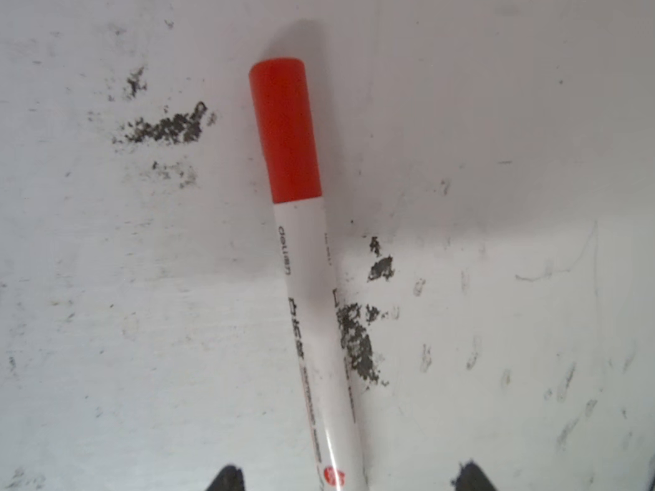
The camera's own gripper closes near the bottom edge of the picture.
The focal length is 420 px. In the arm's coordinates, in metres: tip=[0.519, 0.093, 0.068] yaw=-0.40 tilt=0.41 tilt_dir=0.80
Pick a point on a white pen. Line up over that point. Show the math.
White pen: pixel (318, 332)
Where the gripper would land: (326, 399)
Gap right in the image ~ -0.003 m
Gap up in the image ~ 0.022 m
Image right, in the arm's axes = (cos(yaw), sin(yaw)) = (cos(-0.40), sin(-0.40)) = (0.921, -0.389)
Image up, in the arm's axes = (-sin(yaw), cos(yaw)) = (0.389, 0.921)
Move = gap right * image right + gap up * image up = -0.003 * (0.921, -0.389) + 0.022 * (0.389, 0.921) = (0.006, 0.021) m
Goal = tip + move = (0.519, 0.093) + (0.006, 0.021) = (0.525, 0.114) m
Distance to move = sqrt(0.006**2 + 0.021**2) = 0.022 m
Lined up before the move (within 0.02 m)? 0.022 >= 0.02, so no
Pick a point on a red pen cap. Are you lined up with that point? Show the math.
Red pen cap: pixel (286, 130)
Where the gripper would land: (326, 399)
Gap right in the image ~ -0.012 m
Gap up in the image ~ 0.080 m
Image right, in the arm's axes = (cos(yaw), sin(yaw)) = (cos(-0.40), sin(-0.40)) = (0.921, -0.389)
Image up, in the arm's axes = (-sin(yaw), cos(yaw)) = (0.389, 0.921)
Move = gap right * image right + gap up * image up = -0.012 * (0.921, -0.389) + 0.080 * (0.389, 0.921) = (0.020, 0.078) m
Goal = tip + move = (0.519, 0.093) + (0.020, 0.078) = (0.539, 0.171) m
Distance to move = sqrt(0.020**2 + 0.078**2) = 0.081 m
Lined up (within 0.02 m)? 0.081 >= 0.02, so no
